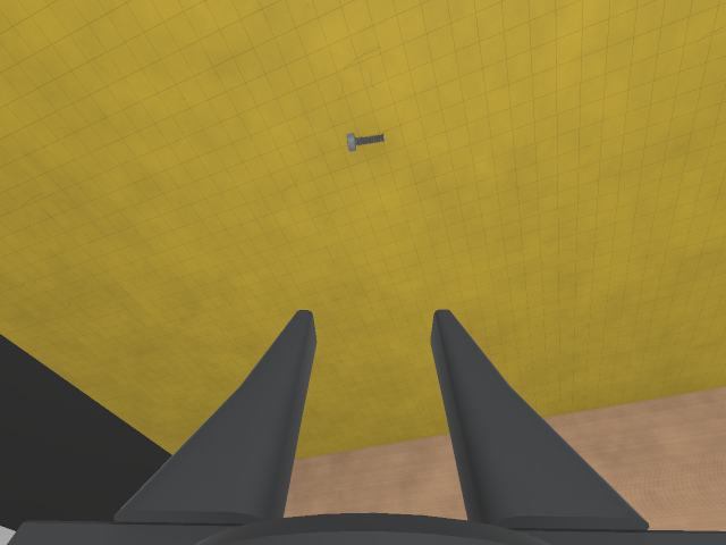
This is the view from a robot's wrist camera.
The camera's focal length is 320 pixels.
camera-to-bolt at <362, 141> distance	286 millimeters.
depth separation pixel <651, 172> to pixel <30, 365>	1369 millimeters.
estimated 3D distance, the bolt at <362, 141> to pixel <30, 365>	2304 millimeters.
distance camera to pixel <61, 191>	328 millimeters.
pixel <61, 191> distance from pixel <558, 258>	536 millimeters.
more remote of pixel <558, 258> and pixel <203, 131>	Pixel <558, 258>.
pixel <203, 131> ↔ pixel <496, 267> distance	335 millimeters.
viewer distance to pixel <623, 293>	397 millimeters.
